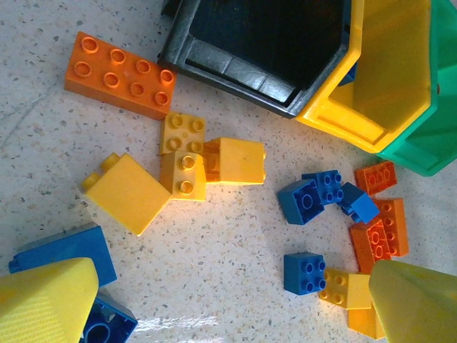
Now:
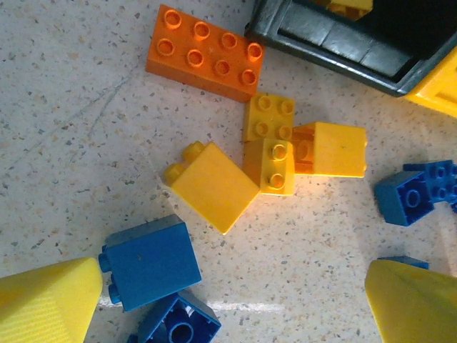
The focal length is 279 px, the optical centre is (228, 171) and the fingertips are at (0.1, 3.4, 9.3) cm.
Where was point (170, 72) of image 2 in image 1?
[88, 91]
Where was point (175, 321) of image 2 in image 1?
[92, 323]
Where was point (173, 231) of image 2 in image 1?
[89, 234]
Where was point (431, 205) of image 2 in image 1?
[322, 207]
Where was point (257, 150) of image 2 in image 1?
[170, 161]
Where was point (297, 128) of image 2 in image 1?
[207, 143]
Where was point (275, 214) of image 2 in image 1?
[191, 219]
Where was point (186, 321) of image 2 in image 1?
[102, 321]
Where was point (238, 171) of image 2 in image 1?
[150, 178]
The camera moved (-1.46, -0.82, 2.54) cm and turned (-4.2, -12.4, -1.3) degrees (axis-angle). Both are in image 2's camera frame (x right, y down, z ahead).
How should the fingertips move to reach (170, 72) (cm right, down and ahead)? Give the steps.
Same point in image 1: (88, 91)
Lens distortion: small, but the point shifts too little to triangulate reliably
Estimated depth ≈ 15.6 cm
Right of the camera = (x − centre x) × depth / focal length = (170 − 228) × 15.6 / 279 = -3.2 cm
Down from the camera = (y − centre y) × depth / focal length = (72 − 171) × 15.6 / 279 = -5.5 cm
Offset = (right, down, depth) − fingertips = (-3.2, -5.5, 15.6) − (0.1, 3.4, 9.3) = (-3.3, -8.9, 6.3) cm
Would closing now pinch that exact spot? no
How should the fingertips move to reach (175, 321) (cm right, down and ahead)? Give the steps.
Same point in image 1: (92, 323)
Lens distortion: small
With the camera's turn undone = (92, 323) rotated by (4.2, 12.4, 1.3) degrees = (161, 285)
Parallax in y = 285 − 321 = -36 px
Pixels from centre = 285 − 171 = 114 px
Depth = (focal length × move down − pixels from centre × move ahead) / parallax = (279 × (-0.82) − 114 × 2.54) / (-36) = (-228.78 − 289.56) / (-36) = -518.34 / (-36) = 14.4 cm
Right of the camera ≈ -2.8 cm
Down from the camera ≈ 7.9 cm
Offset = (right, down, depth) − fingertips = (-2.8, 7.9, 14.4) − (0.1, 3.4, 9.3) = (-2.9, 4.5, 5.1) cm
Would closing now pinch that exact spot? no
